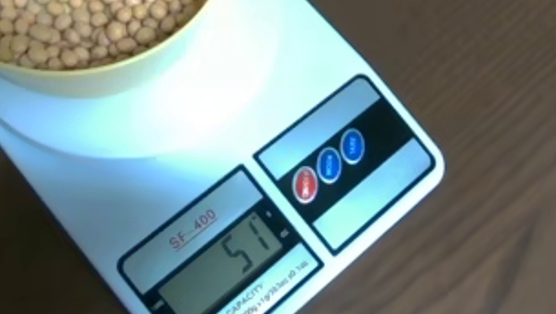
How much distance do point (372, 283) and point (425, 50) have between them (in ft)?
0.42

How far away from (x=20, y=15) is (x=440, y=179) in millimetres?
200

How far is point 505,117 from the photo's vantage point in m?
0.31

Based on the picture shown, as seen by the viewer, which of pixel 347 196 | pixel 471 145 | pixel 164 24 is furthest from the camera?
pixel 471 145

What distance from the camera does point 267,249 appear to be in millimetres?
247

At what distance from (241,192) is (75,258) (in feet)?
0.25

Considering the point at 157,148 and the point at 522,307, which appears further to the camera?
the point at 522,307

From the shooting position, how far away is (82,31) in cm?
23.1

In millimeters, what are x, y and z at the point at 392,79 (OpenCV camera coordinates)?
(58, -39, 306)

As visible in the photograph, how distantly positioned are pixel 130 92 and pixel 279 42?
0.07 metres

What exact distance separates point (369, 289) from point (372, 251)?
0.058 feet

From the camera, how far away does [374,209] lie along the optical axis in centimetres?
26.3

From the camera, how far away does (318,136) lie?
0.27m

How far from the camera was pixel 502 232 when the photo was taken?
0.932ft

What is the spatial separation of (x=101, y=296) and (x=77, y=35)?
0.11 m

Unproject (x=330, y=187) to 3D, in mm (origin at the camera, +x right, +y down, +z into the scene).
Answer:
(23, 13, 261)

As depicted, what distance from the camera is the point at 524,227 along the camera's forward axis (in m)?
0.29

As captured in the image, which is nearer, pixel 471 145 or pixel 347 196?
pixel 347 196

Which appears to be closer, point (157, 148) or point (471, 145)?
point (157, 148)

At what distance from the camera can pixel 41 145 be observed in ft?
0.78

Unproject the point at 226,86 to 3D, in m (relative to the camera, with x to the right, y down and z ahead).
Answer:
(-0.022, -0.030, 0.253)

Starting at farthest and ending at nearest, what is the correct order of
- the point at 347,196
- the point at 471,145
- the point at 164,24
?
the point at 471,145 → the point at 347,196 → the point at 164,24

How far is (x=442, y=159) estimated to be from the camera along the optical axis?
278 mm
